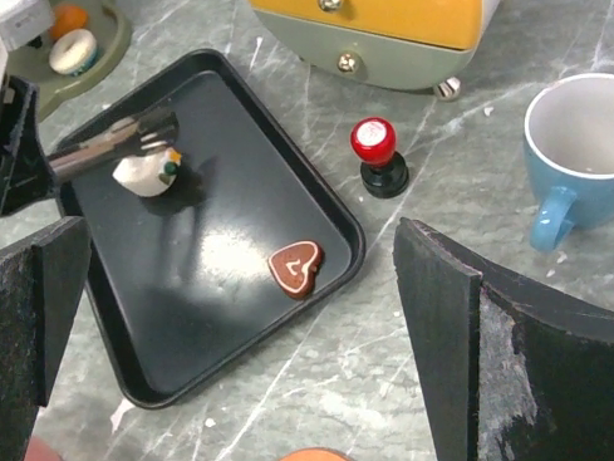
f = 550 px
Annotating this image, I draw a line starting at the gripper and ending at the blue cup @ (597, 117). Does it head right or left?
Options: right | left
right
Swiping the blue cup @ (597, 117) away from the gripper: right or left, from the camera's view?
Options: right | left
right
